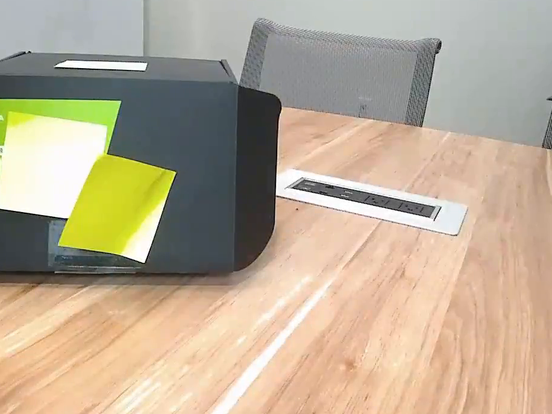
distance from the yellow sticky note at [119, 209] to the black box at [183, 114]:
89 millimetres.
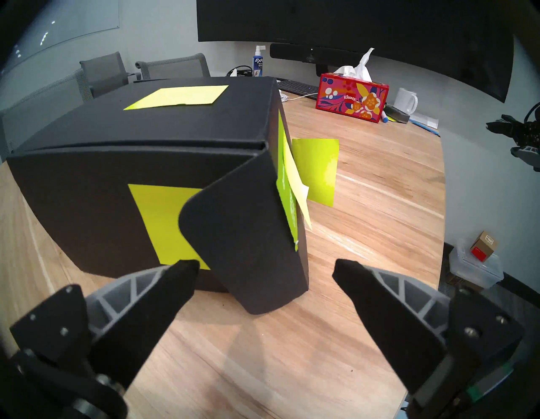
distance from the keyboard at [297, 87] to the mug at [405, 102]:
491 millimetres.
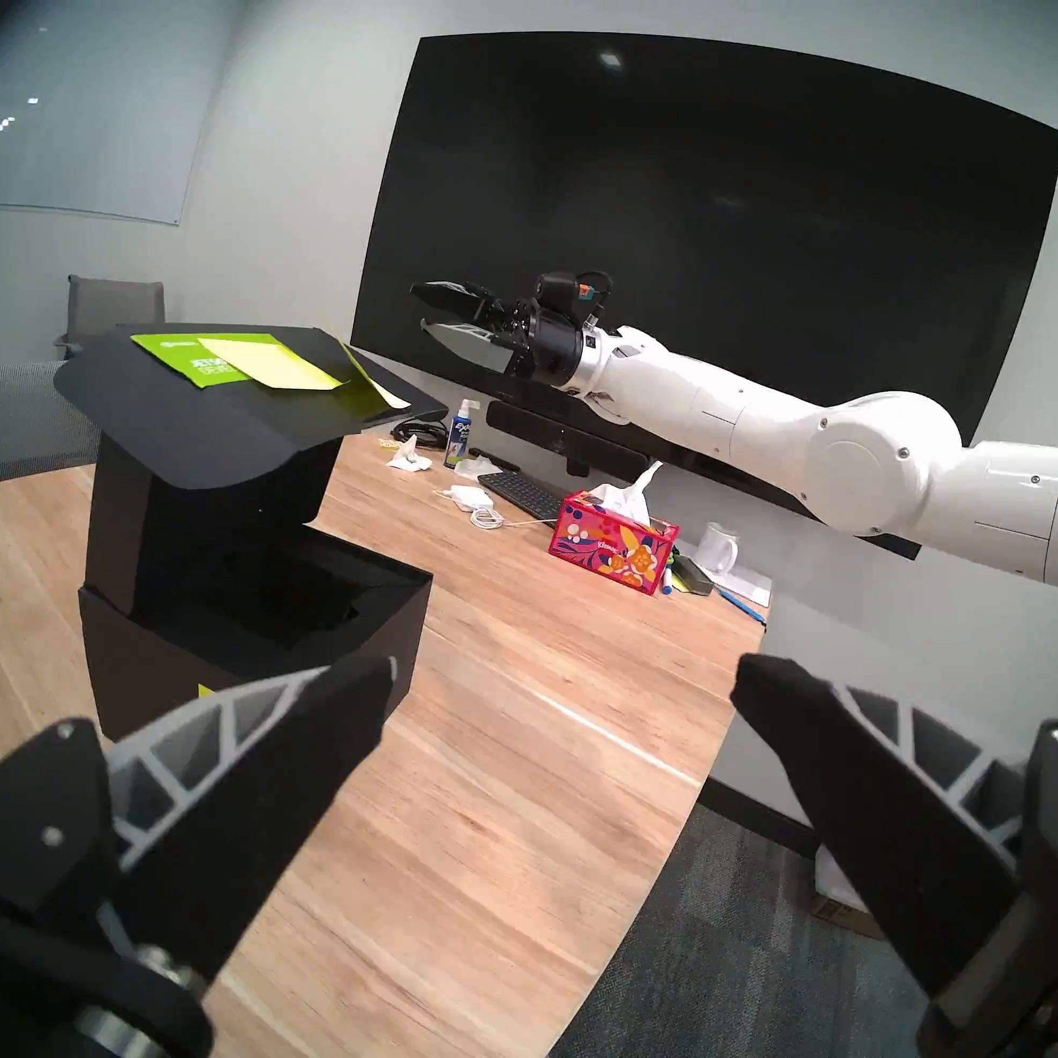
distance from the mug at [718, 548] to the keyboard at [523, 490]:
517 millimetres.
